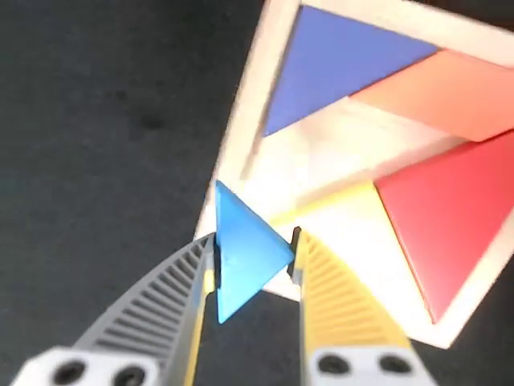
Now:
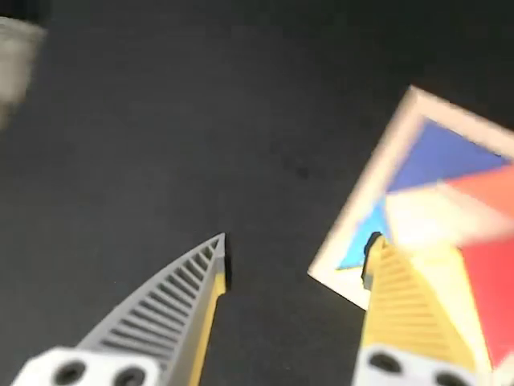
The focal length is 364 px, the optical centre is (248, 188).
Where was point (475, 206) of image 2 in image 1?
[384, 121]
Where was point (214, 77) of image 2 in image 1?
out of view
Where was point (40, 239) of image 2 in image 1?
out of view
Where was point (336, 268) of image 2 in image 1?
hidden
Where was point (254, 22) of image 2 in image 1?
out of view
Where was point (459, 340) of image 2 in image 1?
on the gripper
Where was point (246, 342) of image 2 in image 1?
hidden
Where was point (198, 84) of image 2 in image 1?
out of view
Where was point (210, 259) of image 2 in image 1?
on the gripper
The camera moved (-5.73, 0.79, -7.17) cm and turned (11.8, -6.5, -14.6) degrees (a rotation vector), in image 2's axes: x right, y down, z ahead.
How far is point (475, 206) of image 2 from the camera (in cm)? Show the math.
Same point in image 1: (384, 121)
Lens distortion: small
Corrected for the turn = (384, 121) rotated by (-11.8, 6.5, 14.6) degrees = (436, 238)
Parallax in x = 436 - 475 = -39 px
Pixels from centre = 436 - 248 = 188 px
Depth = (focal length * move right - pixels from centre * move ahead) / parallax = (364 * (-5.73) - 188 * (-7.17)) / (-39) = (-2085.72 - (-1347.96)) / (-39) = -737.76 / (-39) = 18.9 cm
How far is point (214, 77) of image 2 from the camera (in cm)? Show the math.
Same point in image 1: out of view, so can't triangulate
Estimated depth: about 23.2 cm
